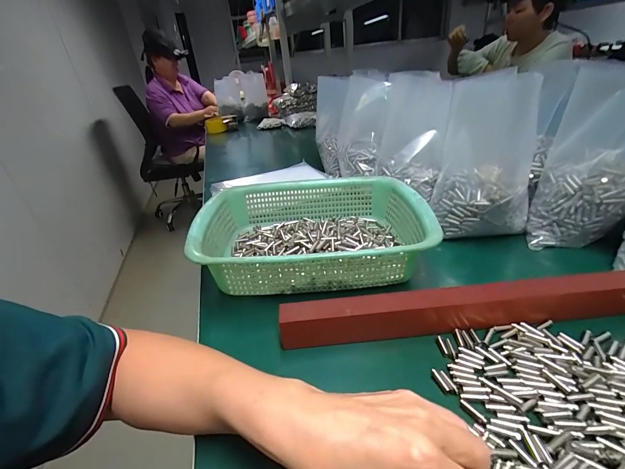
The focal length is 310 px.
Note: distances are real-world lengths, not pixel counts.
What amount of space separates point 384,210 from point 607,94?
0.298 meters

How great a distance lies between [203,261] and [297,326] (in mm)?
120

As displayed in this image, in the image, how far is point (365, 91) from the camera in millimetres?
625

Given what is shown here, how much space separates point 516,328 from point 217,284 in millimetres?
319

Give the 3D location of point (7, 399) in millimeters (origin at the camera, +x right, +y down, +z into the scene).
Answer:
(-177, 96, 179)

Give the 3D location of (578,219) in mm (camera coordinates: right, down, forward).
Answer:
(345, -20, 399)

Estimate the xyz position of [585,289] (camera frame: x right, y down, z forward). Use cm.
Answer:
(26.5, 5.3, 29.9)

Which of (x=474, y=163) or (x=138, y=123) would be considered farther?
(x=138, y=123)

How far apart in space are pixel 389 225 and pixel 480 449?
33.3 centimetres

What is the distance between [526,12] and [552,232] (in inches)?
43.64

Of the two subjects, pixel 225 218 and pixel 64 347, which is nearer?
pixel 64 347

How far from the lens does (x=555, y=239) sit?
42.5cm

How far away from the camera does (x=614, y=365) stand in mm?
260

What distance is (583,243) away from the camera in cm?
42.1

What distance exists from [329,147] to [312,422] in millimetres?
653

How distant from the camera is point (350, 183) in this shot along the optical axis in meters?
0.507

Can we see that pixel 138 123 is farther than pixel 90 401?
Yes

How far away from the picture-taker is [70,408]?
0.207 meters

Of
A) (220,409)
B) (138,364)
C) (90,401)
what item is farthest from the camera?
(138,364)

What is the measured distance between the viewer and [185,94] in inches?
73.68

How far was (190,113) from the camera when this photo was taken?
1.882 m

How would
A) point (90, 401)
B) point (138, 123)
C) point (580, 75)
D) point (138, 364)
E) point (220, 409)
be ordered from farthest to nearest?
point (138, 123) > point (580, 75) > point (138, 364) > point (90, 401) > point (220, 409)

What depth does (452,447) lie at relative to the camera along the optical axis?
0.171m
